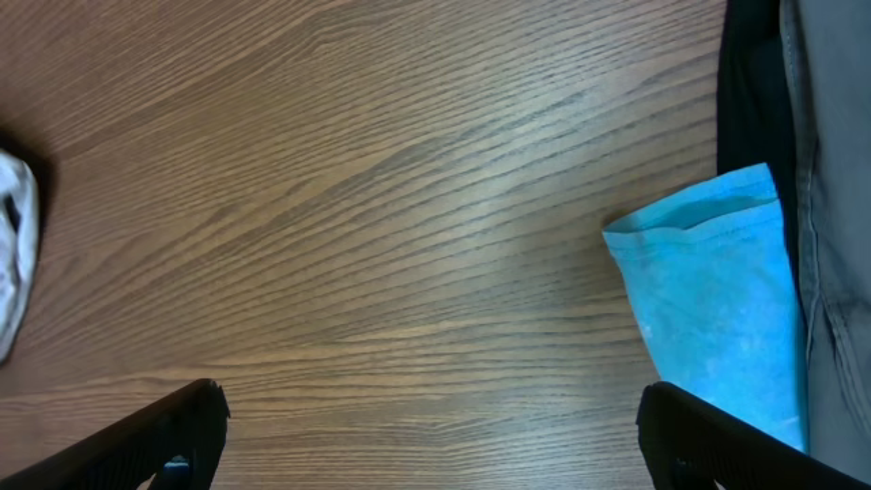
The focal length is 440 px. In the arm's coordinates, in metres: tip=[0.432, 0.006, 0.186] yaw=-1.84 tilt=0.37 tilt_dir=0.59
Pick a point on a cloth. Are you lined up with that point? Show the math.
Cloth: pixel (697, 245)
Going straight down, the gripper lands at: (520, 244)
Gap right in the image: about 0.095 m
Gap up in the image: about 0.008 m
Image right, in the arm's axes = (cos(yaw), sin(yaw)) = (cos(-1.84), sin(-1.84)) = (-0.266, -0.964)
Image up, in the arm's axes = (-sin(yaw), cos(yaw)) = (0.964, -0.266)
Move = gap right * image right + gap up * image up = 0.095 * (-0.266, -0.964) + 0.008 * (0.964, -0.266) = (-0.018, -0.094) m
New position = tip + move = (0.432, 0.006) + (-0.018, -0.094) = (0.414, -0.088) m
Length of the move = sqrt((-0.018)^2 + (-0.094)^2) = 0.096 m
Lined up (within 0.02 m)? 0.096 >= 0.02, so no
